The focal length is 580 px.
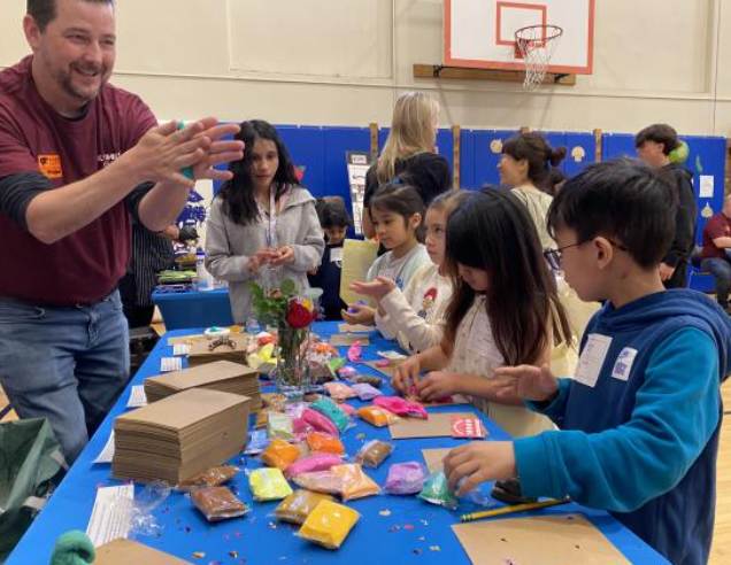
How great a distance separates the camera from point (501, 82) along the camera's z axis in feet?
24.8

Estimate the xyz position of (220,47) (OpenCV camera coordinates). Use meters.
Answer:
(-1.66, -2.69, 6.68)

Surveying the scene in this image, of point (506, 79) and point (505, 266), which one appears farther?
point (506, 79)

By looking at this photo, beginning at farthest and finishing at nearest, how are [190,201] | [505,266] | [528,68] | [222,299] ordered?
[528,68], [190,201], [222,299], [505,266]

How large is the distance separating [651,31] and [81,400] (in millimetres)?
8742

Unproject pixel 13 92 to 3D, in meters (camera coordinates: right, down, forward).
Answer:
(-1.00, -0.54, 1.66)

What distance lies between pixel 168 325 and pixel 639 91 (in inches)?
288

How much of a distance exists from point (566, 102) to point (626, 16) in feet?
4.89

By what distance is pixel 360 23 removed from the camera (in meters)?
7.10

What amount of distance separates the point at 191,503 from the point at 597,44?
8.45 metres

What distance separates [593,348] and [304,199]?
2.00 meters

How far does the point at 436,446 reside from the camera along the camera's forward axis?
1297 millimetres

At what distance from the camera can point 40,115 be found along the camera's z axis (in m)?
1.70

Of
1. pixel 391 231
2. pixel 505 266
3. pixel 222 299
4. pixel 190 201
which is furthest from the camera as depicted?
pixel 190 201

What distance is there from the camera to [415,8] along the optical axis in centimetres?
717

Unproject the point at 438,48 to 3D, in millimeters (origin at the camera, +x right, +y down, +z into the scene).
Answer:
(919, -2944, 7348)

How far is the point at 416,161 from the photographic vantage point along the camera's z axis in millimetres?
3078

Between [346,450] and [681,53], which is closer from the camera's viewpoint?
[346,450]

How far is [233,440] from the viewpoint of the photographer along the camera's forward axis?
50.1 inches

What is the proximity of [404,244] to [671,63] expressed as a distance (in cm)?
759

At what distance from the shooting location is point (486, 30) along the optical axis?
710cm

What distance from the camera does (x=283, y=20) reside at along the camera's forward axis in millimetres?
6867

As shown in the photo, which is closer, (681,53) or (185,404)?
(185,404)
